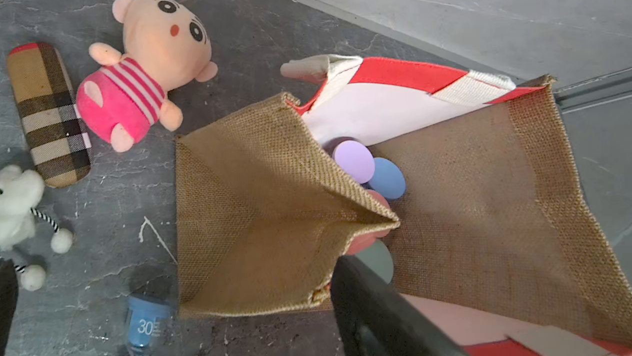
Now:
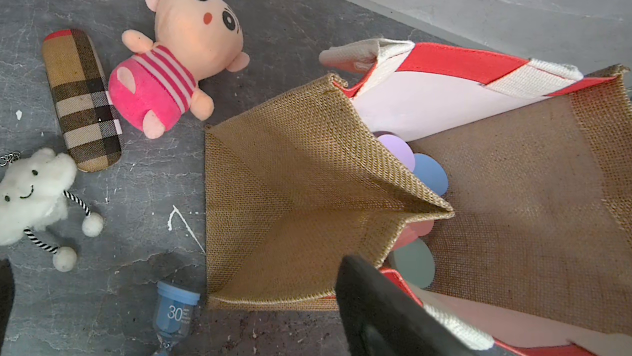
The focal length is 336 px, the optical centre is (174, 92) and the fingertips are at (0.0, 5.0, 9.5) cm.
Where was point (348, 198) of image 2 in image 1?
[307, 207]
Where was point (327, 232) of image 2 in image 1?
[287, 243]
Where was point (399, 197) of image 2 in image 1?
[351, 207]
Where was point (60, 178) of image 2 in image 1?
[26, 196]
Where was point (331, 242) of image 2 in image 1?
[289, 254]
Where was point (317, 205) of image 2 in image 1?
[280, 213]
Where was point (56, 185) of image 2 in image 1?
[22, 203]
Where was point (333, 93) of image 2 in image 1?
[286, 111]
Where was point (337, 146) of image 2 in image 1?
[293, 160]
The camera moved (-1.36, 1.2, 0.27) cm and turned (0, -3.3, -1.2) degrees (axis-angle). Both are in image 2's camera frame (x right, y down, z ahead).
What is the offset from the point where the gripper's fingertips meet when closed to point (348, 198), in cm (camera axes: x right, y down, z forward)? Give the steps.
Match in image 1: (307, 207)
Lens distortion: small
With the camera's turn undone = (307, 207) rotated by (0, 3.3, 1.2) degrees = (327, 213)
Shift in x = 327 - 348 = -21 px
Pixels from centre = 327 - 174 = 153 px
Depth = (focal length · move right - pixels from centre · move ahead) / shift = (336 · (-1.36) - 153 · 0.27) / (-21) = (-456.96 - 41.31) / (-21) = -498.27 / (-21) = 23.7 cm
Right of the camera ≈ 12.3 cm
Down from the camera ≈ 7.0 cm
Offset = (right, down, depth) - fingertips = (12.3, 7.0, 23.7) - (0.0, 5.0, 9.5) = (12.3, 2.0, 14.2) cm
Is that point where the fingertips would close? no
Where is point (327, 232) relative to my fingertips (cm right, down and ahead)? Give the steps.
Match in image 1: (287, 243)
Lens distortion: small
With the camera's turn undone = (287, 243) rotated by (0, 3.3, 1.2) degrees = (306, 249)
Shift in x = 306 - 327 = -21 px
Pixels from centre = 306 - 174 = 132 px
Depth = (focal length · move right - pixels from centre · move ahead) / shift = (336 · (-1.36) - 132 · 0.27) / (-21) = (-456.96 - 35.64) / (-21) = -492.6 / (-21) = 23.5 cm
Right of the camera ≈ 10.7 cm
Down from the camera ≈ 9.1 cm
Offset = (right, down, depth) - fingertips = (10.7, 9.1, 23.5) - (0.0, 5.0, 9.5) = (10.7, 4.1, 14.0) cm
Is that point where the fingertips would close? no
